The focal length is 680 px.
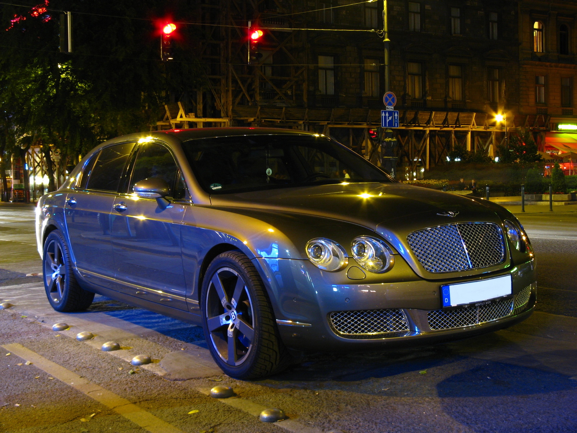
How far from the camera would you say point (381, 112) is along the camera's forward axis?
65.3 feet

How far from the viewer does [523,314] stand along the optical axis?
4.27 m

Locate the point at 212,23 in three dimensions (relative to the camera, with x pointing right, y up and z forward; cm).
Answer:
(-371, 944, 3322)

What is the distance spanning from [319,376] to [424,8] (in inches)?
1561

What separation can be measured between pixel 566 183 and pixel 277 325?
28.3 m

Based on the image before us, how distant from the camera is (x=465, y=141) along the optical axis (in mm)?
42125

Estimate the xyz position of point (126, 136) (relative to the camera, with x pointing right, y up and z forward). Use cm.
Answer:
(-145, 72, 606)

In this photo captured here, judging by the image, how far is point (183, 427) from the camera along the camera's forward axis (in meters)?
3.38

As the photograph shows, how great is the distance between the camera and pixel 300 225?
3.91 meters

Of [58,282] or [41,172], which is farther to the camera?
[41,172]

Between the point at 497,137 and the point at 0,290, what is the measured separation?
130 feet

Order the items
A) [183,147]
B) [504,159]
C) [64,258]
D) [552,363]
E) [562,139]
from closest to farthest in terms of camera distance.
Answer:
[552,363]
[183,147]
[64,258]
[504,159]
[562,139]

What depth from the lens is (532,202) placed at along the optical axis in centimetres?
2845

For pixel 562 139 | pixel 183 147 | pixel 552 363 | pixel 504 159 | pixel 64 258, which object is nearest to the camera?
pixel 552 363

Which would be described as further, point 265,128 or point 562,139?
point 562,139

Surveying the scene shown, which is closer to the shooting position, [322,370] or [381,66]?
[322,370]

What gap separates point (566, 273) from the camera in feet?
27.0

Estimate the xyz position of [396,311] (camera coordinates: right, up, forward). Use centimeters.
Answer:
(61, -53, 379)

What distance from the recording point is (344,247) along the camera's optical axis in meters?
3.76

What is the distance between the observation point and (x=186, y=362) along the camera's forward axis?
457cm

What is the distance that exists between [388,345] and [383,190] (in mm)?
1339

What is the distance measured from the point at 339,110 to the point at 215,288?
33.4m

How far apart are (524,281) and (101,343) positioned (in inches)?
123
